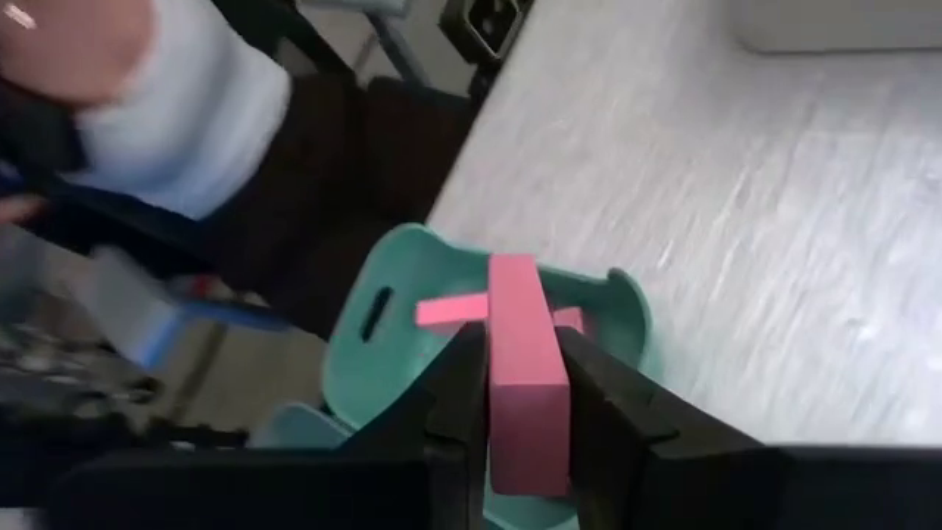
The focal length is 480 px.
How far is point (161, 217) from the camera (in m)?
0.72
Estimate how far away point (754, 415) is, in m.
0.20
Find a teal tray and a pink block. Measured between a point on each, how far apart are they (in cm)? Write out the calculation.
Teal tray: at (417, 270), depth: about 27.7 cm
Pink block: at (527, 370), depth: about 8.4 cm
Offset across the image: about 4.4 cm
Depth offset = 27.7 - 8.4 = 19.3 cm
Straight-line distance = sqrt(offset across the image^2 + depth offset^2) = sqrt(4.4^2 + 19.3^2) = 19.8 cm
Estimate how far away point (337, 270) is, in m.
0.70
